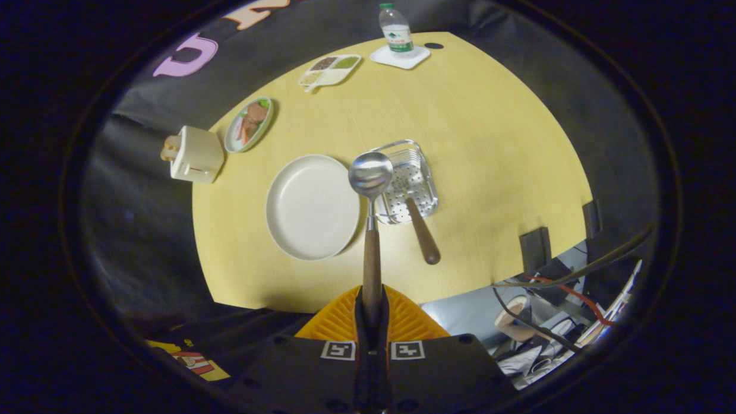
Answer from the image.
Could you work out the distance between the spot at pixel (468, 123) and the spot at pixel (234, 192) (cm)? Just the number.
59.3

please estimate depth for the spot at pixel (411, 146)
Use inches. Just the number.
12.5

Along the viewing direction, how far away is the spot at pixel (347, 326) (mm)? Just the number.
81

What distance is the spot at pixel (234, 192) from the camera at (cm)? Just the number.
45.4

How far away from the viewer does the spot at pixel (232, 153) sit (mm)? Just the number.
484

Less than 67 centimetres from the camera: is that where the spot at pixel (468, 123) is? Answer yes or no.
Yes.

